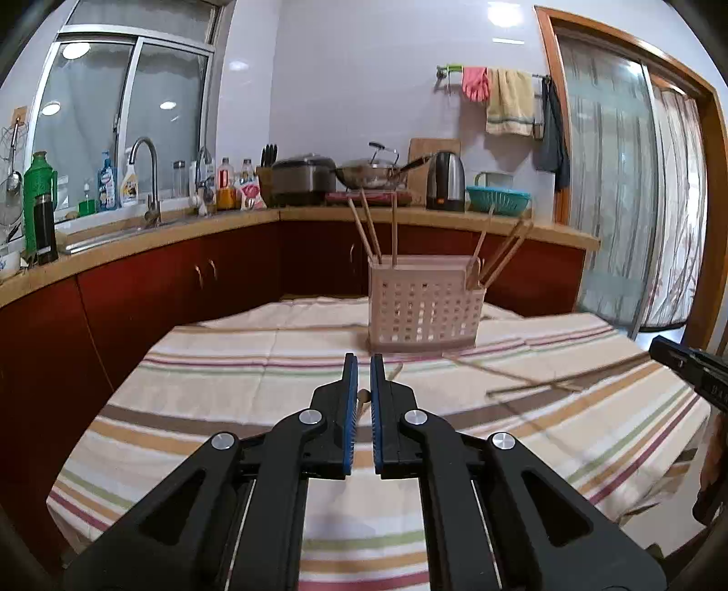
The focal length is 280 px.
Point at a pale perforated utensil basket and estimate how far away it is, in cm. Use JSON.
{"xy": [421, 302], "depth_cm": 40.0}
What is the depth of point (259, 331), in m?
0.494
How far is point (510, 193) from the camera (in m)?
0.912
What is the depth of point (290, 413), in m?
0.306
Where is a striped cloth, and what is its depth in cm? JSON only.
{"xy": [362, 528], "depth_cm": 17.3}
